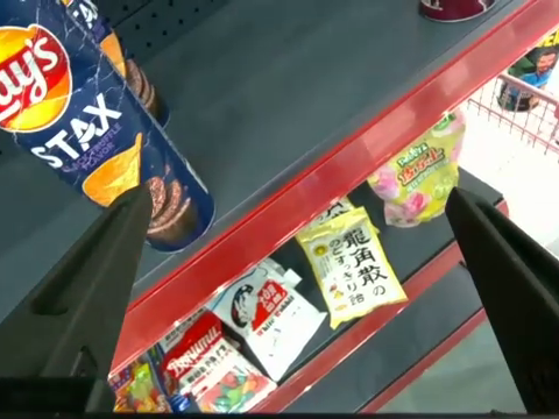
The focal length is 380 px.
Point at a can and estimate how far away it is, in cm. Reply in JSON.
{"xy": [2, 51], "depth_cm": 16.5}
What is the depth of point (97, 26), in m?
0.310
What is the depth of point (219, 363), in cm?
64.7
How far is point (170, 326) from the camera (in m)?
0.310
